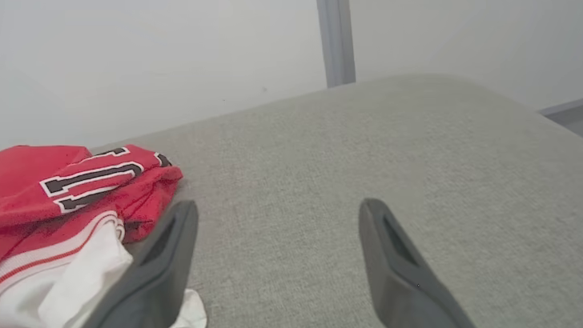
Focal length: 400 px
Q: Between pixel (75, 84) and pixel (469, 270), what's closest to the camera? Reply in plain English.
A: Pixel (469, 270) is closest.
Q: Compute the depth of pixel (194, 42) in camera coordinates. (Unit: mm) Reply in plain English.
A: It's roughly 557 millimeters from the lens.
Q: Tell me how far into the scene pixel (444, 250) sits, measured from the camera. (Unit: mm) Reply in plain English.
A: The depth is 239 millimeters.
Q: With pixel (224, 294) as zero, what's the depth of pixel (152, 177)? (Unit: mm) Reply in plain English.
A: Pixel (152, 177) is farther by 43 millimeters.
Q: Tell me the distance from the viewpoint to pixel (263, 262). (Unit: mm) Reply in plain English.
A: 244 millimeters from the camera.
